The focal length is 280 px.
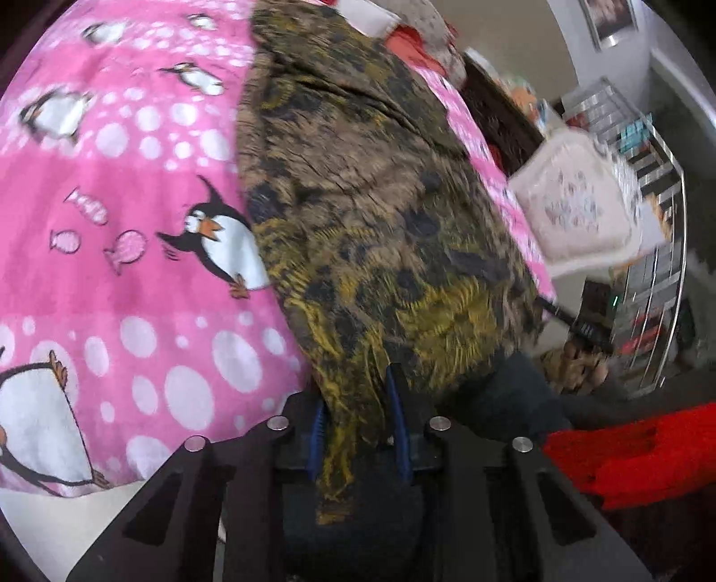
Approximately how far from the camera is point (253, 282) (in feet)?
0.382

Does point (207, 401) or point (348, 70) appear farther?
point (348, 70)

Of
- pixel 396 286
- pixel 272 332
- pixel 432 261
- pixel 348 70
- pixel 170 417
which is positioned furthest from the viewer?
pixel 348 70

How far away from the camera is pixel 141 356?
7.6 cm

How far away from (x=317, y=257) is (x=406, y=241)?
0.066 meters

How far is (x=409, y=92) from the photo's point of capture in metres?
0.342

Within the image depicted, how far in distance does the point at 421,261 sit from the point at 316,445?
5.27 inches

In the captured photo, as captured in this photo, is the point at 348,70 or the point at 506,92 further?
the point at 506,92

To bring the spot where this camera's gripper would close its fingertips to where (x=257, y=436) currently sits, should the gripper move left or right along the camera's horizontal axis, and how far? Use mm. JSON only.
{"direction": "left", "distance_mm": 29}

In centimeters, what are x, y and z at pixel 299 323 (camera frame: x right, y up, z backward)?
(-2.5, -1.0, -11.7)

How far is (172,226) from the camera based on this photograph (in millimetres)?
97

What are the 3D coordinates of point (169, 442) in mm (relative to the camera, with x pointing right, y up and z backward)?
(-68, -51, -73)

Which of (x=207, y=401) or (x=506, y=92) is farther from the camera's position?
(x=506, y=92)

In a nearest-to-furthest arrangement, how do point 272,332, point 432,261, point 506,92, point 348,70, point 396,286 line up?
point 272,332 → point 396,286 → point 432,261 → point 348,70 → point 506,92

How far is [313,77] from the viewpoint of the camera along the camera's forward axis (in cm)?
18.8

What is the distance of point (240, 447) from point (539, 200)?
999 millimetres

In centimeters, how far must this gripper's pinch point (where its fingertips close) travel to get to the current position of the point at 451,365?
6.8

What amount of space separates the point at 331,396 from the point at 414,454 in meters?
0.048

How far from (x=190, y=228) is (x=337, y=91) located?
0.658 ft

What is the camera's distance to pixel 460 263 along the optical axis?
0.196 metres

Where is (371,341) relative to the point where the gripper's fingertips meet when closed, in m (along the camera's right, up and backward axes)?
(0.007, 0.014, -0.005)

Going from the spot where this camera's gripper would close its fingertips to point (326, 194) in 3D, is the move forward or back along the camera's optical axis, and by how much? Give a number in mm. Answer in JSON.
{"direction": "forward", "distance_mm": 25}

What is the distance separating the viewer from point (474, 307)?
7.34 inches

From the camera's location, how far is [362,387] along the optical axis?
0.122 m

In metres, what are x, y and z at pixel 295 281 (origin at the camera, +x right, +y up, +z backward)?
(-0.029, 0.008, -0.124)

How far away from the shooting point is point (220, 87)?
13.4 centimetres

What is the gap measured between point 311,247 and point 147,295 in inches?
3.28
